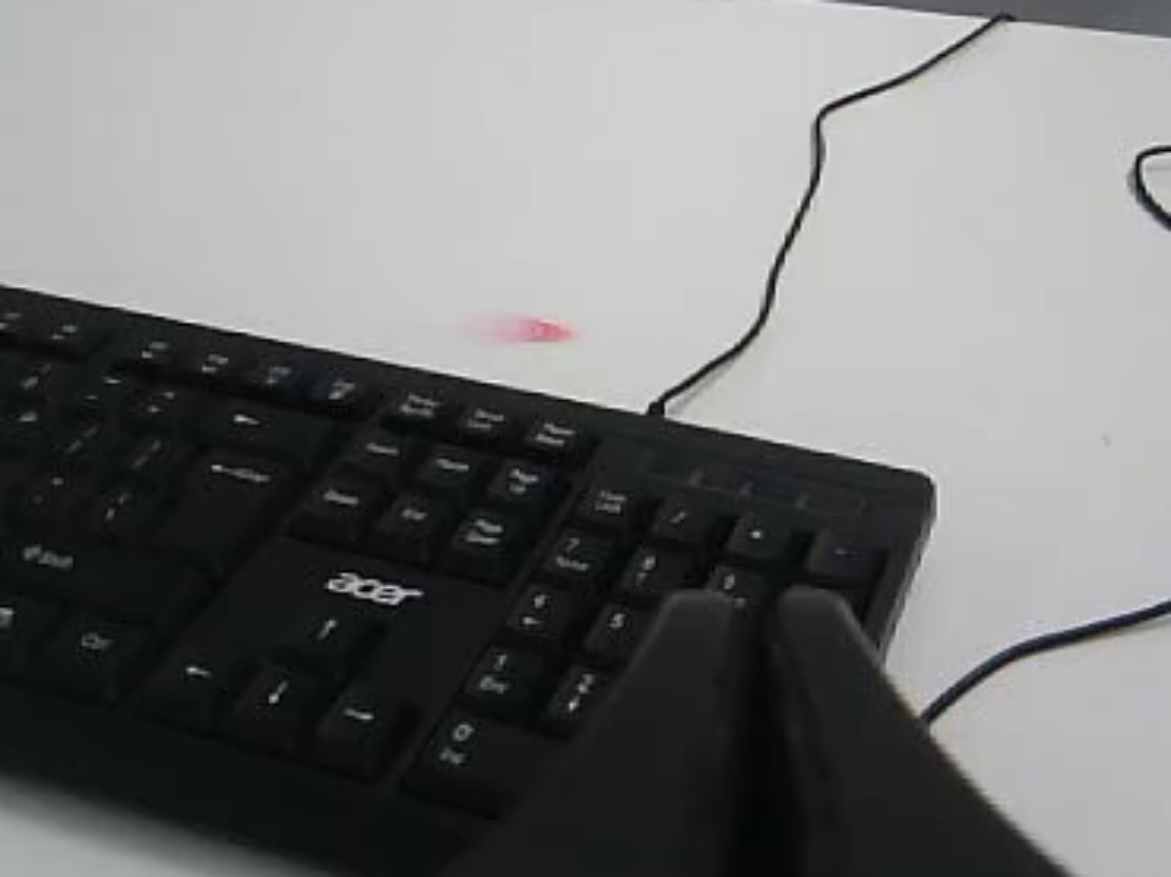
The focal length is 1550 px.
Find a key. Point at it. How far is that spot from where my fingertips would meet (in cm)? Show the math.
Where the fingertips would meet: at (752, 787), depth ~ 12.0 cm
Key: at (476, 764), depth ~ 30.3 cm
Ahead = object depth - fingertip depth = 30.3 - 12.0 = 18.3 cm
Right of the fingertips ~ -5.1 cm
Down from the fingertips ~ 4.7 cm
Distance = sqrt(ahead**2 + right**2 + down**2) = sqrt(18.3**2 + (-5.1)**2 + 4.7**2) = 19.6 cm
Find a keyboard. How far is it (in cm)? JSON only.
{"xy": [302, 603], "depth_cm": 33.9}
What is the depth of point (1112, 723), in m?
0.353
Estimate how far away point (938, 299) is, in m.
0.500
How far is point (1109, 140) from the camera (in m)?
0.594
